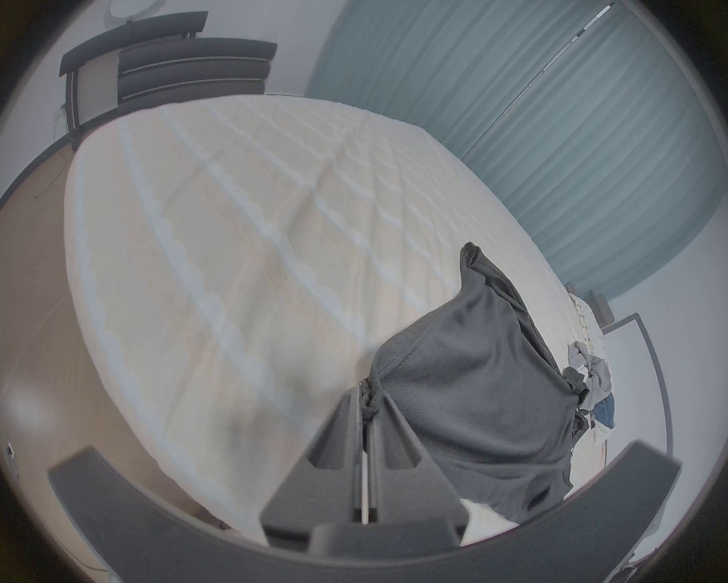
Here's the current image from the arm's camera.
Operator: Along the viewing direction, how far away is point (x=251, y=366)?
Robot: 10.7 cm.
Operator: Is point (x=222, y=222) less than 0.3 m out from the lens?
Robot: yep
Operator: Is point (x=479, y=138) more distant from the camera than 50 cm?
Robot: yep
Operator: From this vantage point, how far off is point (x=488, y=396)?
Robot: 17.7 cm or so.
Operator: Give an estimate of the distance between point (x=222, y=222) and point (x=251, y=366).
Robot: It's about 11.8 cm.
